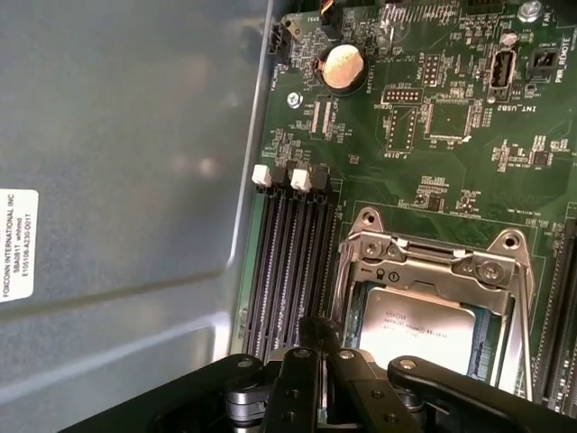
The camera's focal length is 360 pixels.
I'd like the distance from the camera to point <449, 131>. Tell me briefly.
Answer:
The camera's distance to point <449, 131> comes out to 0.145 meters.
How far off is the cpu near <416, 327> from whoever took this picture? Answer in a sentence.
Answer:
The cpu near <416, 327> has a depth from the camera of 0.142 meters.
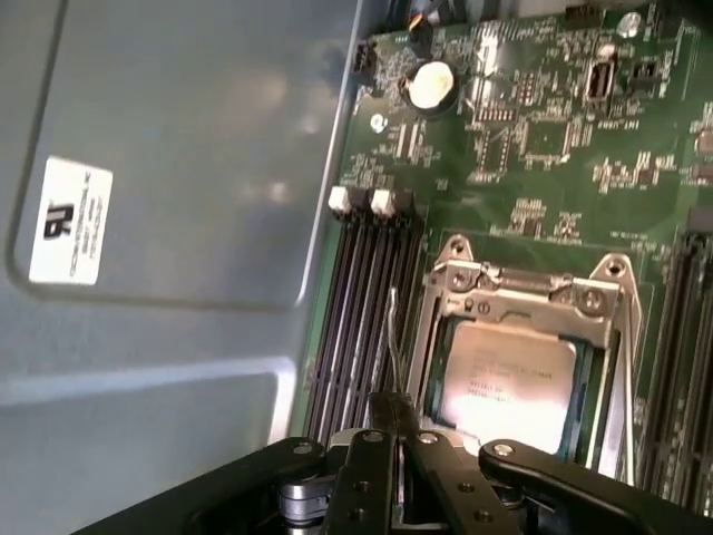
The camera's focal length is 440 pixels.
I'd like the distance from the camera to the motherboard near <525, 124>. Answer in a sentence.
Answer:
The camera's distance to the motherboard near <525, 124> comes out to 0.168 meters.
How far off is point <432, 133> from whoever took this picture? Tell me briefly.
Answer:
Point <432, 133> has a depth from the camera of 0.186 meters.
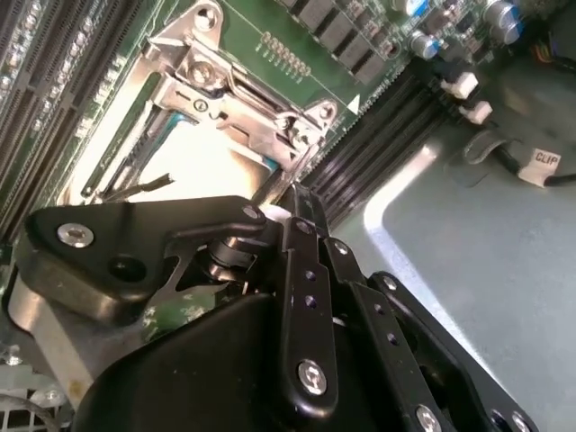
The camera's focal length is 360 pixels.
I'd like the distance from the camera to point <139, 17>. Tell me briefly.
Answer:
The camera's distance to point <139, 17> comes out to 0.094 meters.
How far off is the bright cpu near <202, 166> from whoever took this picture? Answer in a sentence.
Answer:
The bright cpu near <202, 166> has a depth from the camera of 0.128 meters.
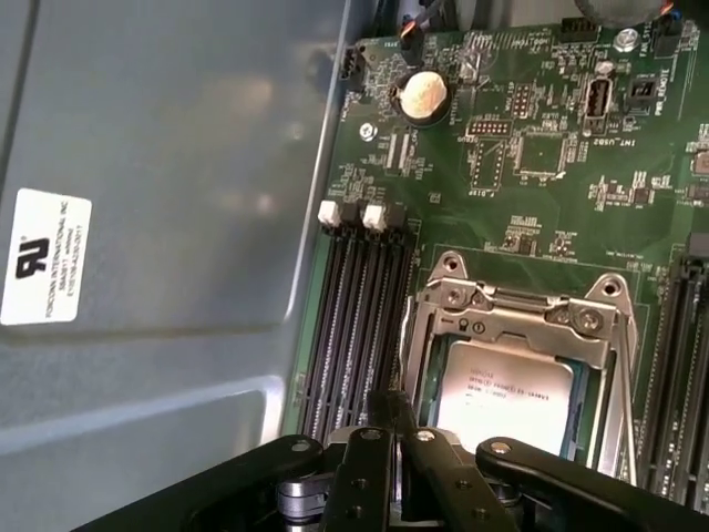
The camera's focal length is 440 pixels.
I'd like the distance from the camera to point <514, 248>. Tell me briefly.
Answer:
The camera's distance to point <514, 248> comes out to 0.162 meters.
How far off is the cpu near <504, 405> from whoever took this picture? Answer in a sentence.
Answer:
The cpu near <504, 405> has a depth from the camera of 0.152 meters.
